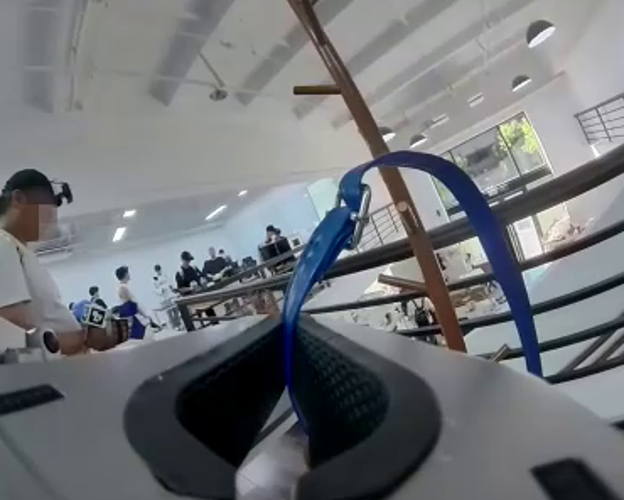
**Question:** Estimate depth: the point at (117, 16). A rough figure will do. Tell me briefly.
**Answer:** Maybe 1.3m.

**Question:** Estimate depth: the point at (171, 184). A rough figure will do. Tell me briefly.
**Answer:** Maybe 3.1m.

**Question:** Estimate depth: the point at (449, 22). A rough figure will do. Tell me briefly.
**Answer:** Maybe 3.2m.

**Question:** Estimate depth: the point at (268, 32). A rough figure will do. Tell me briefly.
**Answer:** Maybe 2.6m.

**Question:** Estimate depth: the point at (311, 114). A rough figure will do. Tell me briefly.
**Answer:** Maybe 5.2m.

